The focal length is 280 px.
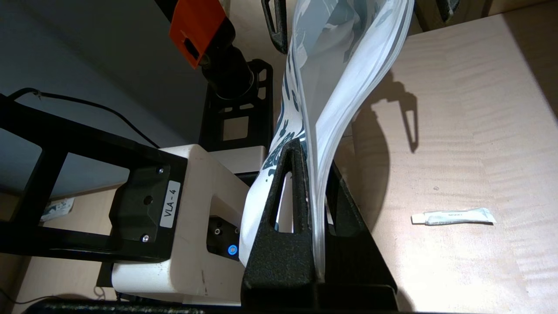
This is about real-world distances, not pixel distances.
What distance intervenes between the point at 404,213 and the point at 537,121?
17.3 cm

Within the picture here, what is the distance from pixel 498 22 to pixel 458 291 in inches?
13.41

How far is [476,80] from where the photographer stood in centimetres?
34.1

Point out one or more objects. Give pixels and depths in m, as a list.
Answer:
- small white tube (453, 216): 0.277 m
- pale wooden bench (479, 131): 0.314 m

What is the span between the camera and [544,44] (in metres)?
0.33

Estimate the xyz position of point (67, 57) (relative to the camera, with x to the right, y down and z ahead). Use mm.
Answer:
(-576, -269, 759)

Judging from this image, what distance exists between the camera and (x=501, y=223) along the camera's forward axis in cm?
27.0

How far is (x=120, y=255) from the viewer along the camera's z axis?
0.20 m

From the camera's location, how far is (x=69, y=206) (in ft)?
5.18

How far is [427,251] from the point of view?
281mm

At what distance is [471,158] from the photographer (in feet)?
1.00

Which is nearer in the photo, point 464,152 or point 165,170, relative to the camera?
point 165,170

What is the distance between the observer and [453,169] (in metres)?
0.31

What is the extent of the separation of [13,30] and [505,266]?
40.67 inches

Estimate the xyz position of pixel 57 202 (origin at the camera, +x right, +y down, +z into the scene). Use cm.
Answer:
(-130.5, 27.0, 164.1)

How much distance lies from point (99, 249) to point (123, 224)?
38mm

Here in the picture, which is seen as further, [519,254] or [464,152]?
[464,152]

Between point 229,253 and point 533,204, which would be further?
point 229,253
